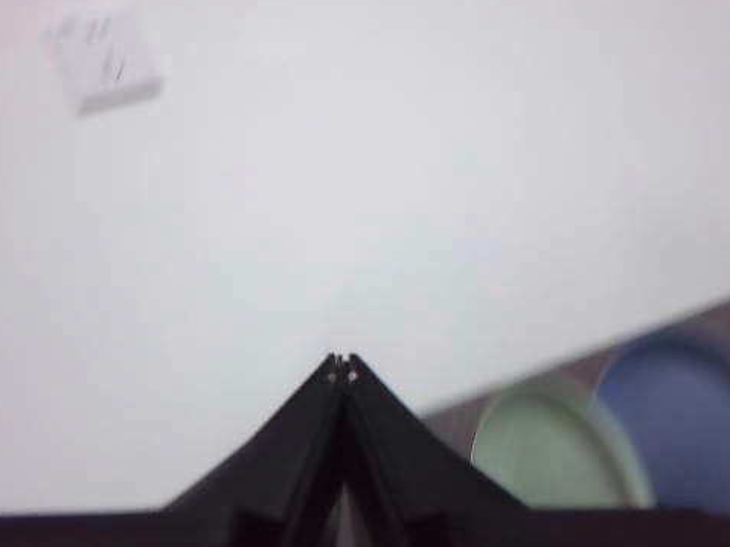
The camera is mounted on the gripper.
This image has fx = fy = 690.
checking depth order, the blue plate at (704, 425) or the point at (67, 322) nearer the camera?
the blue plate at (704, 425)
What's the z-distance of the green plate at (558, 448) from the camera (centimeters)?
57.0 cm
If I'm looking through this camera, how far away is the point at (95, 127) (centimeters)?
65.4 cm
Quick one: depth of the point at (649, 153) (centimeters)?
86.7 cm
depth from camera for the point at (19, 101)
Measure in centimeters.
62.5 cm
